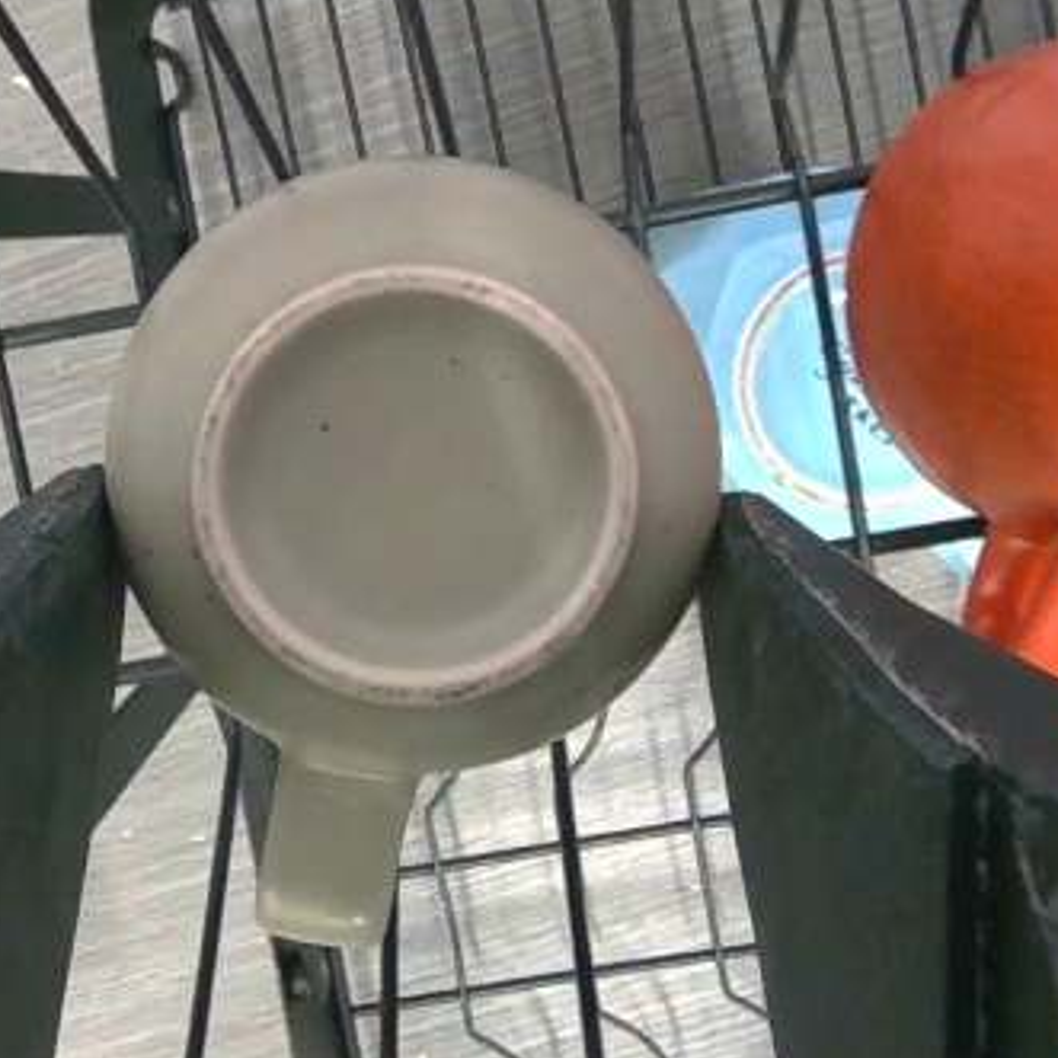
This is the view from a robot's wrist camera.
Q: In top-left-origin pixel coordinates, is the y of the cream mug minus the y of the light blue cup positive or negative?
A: Positive.
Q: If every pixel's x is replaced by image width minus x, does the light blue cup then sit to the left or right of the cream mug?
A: Left.
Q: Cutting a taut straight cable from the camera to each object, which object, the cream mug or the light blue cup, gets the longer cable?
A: The light blue cup.
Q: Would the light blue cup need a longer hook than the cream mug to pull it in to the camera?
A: Yes.
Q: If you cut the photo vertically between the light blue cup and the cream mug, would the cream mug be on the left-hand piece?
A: Yes.
